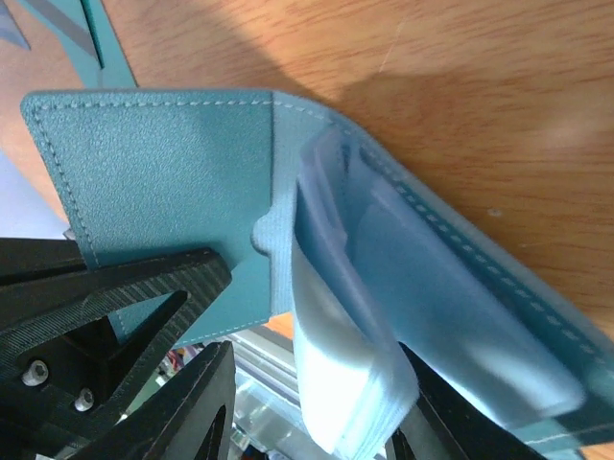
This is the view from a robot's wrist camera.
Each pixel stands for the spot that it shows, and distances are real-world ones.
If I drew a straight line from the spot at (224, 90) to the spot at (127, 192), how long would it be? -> 3.9 cm
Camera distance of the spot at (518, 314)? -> 7.7 cm
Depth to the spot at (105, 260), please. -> 11.6 cm
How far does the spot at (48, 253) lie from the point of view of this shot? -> 12.2 cm
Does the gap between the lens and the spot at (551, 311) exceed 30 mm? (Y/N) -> Y
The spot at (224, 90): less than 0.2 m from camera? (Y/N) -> Y
